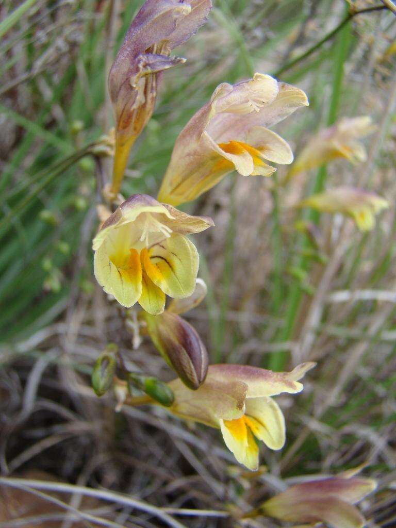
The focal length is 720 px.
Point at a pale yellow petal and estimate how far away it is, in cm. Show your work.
Position in the image: (173, 265)
Opposite edges: (166, 238), (181, 297)
Apparent size = sqrt((181 - 166)^2 + (297 - 238)^2) = 61 px
Actual size ≈ 1.1 cm
Depth = focal length * actual size / apparent size = 720 * 1.1 / 61 = 13.0 cm
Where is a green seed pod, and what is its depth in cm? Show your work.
Position in the image: (151, 388)
Opposite edges: (128, 375), (174, 400)
Apparent size = sqrt((174 - 128)^2 + (400 - 375)^2) = 52 px
Actual size ≈ 1.0 cm
Depth = focal length * actual size / apparent size = 720 * 1.0 / 52 = 13.8 cm
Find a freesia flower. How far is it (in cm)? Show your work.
Position in the image: (231, 136)
Opposite edges: (158, 198), (292, 86)
Apparent size = sqrt((292 - 158)^2 + (198 - 86)^2) = 175 px
Actual size ≈ 3.3 cm
Depth = focal length * actual size / apparent size = 720 * 3.3 / 175 = 13.6 cm
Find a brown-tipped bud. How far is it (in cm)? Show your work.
Position in the image: (179, 347)
Opposite edges: (146, 313), (202, 381)
Apparent size = sqrt((202 - 146)^2 + (381 - 313)^2) = 88 px
Actual size ≈ 1.7 cm
Depth = focal length * actual size / apparent size = 720 * 1.7 / 88 = 13.9 cm
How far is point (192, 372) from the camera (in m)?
0.134
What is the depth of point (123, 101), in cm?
13.3
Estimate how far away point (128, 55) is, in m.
0.130
